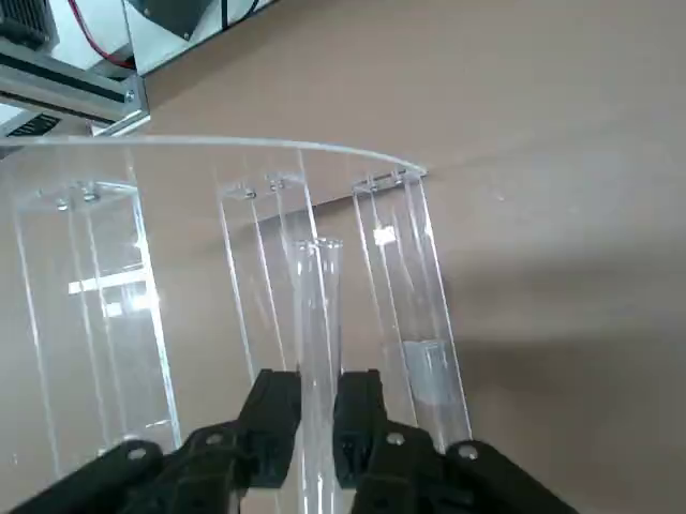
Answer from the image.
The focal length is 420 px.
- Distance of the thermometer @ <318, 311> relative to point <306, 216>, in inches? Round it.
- ~8 inches
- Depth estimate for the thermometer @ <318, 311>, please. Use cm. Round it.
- ~17 centimetres
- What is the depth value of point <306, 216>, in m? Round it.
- ~0.35 metres
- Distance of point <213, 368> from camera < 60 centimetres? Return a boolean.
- true
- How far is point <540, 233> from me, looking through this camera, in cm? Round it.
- ~28 centimetres
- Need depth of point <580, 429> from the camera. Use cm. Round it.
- ~27 centimetres
